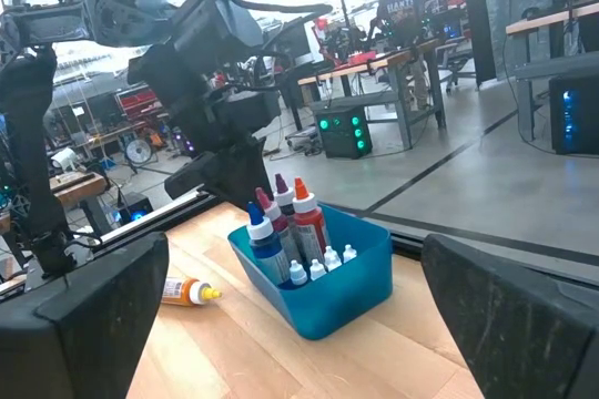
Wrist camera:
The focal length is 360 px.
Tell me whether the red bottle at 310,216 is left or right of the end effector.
Right.
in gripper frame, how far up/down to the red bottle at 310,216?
97 millimetres down.
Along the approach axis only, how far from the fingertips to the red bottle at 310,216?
263 millimetres.
